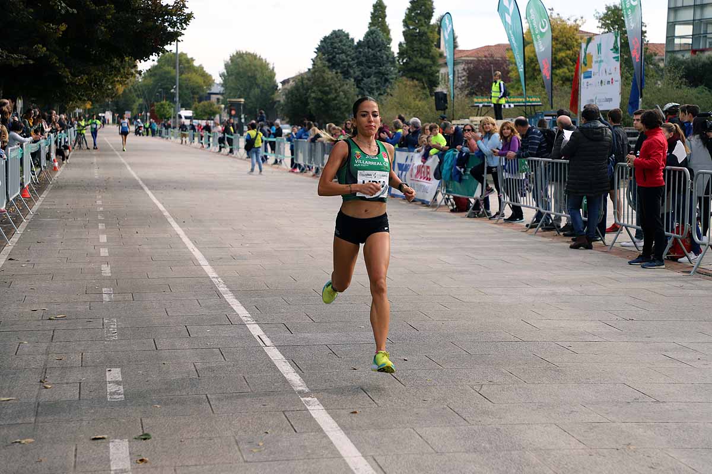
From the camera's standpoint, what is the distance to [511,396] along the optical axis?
561 centimetres

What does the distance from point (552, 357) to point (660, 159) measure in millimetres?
5179

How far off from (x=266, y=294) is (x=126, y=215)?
857cm

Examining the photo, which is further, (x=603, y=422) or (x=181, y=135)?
(x=181, y=135)

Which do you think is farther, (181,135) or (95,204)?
(181,135)

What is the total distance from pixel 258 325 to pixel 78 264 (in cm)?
417

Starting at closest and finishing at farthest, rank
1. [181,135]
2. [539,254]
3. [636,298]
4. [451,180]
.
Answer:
[636,298] → [539,254] → [451,180] → [181,135]

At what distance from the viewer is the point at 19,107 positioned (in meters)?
34.7

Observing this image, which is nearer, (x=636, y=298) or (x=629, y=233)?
(x=636, y=298)

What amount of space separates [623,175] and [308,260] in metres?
4.60

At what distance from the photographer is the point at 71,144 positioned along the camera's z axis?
5356 centimetres

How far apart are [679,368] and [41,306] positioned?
5.32m

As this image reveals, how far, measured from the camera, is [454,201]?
19484mm

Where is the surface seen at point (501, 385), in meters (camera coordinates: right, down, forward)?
(0.89, 0.91, 5.87)

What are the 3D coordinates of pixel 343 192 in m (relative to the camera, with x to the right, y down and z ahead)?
(-0.08, -0.28, 6.07)

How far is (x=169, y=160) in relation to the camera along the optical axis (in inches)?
1607

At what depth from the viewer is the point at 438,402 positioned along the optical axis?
5.47m

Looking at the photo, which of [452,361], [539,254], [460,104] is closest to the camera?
[452,361]

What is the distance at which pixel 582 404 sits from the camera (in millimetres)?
5473

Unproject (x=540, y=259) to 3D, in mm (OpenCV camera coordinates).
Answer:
(2319, 280, 12031)

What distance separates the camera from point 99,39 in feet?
82.3

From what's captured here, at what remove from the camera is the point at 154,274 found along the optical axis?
10297 millimetres

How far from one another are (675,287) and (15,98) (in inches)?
1026
